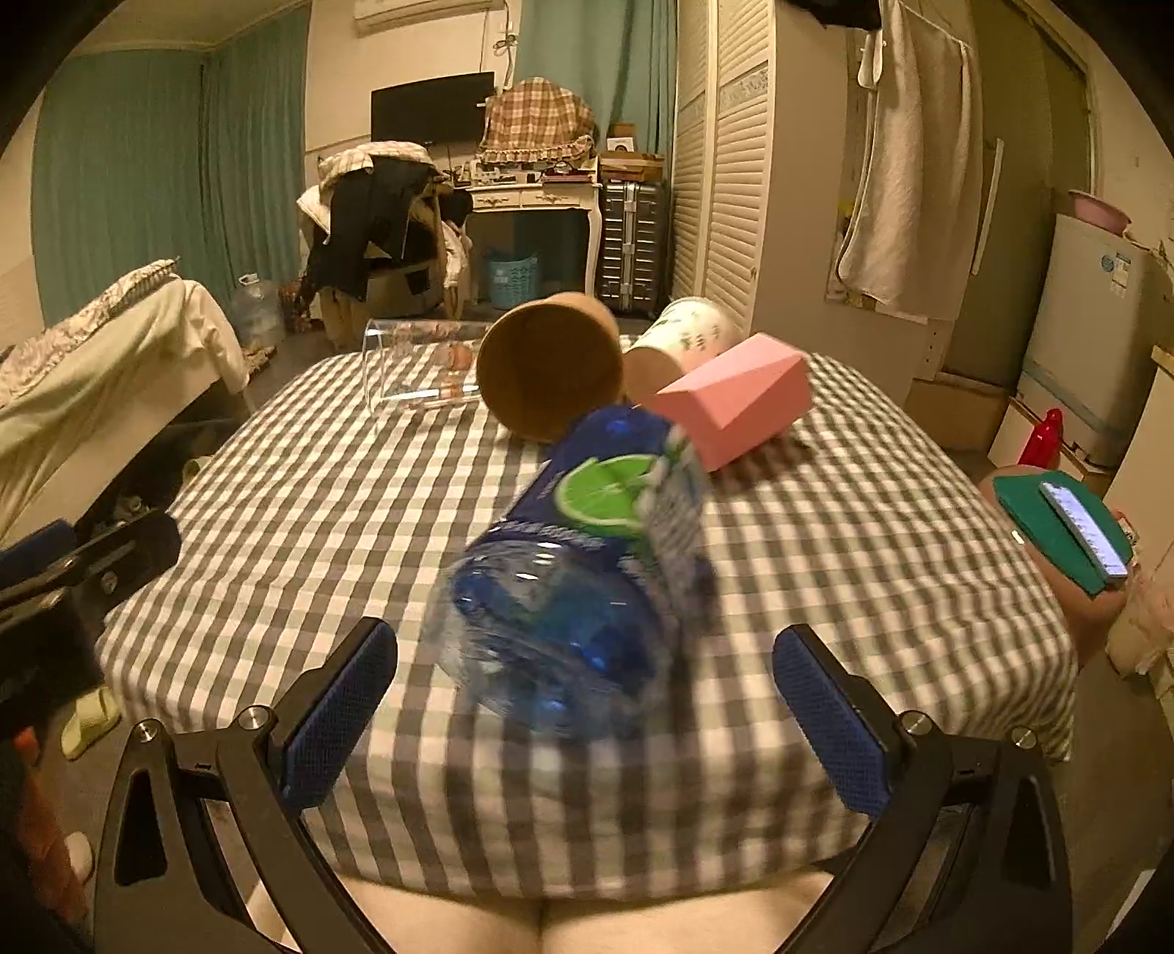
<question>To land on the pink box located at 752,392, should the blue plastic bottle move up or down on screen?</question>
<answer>Up</answer>
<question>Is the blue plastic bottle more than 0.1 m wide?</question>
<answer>No</answer>
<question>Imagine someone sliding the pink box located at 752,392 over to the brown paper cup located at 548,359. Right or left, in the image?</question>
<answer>Left</answer>
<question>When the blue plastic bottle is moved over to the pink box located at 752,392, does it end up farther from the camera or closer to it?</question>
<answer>Farther</answer>
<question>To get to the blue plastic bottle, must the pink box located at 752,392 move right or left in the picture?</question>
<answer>Left</answer>
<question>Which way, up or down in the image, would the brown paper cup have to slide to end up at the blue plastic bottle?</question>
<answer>Down</answer>
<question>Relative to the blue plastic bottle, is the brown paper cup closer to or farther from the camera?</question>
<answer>Farther</answer>
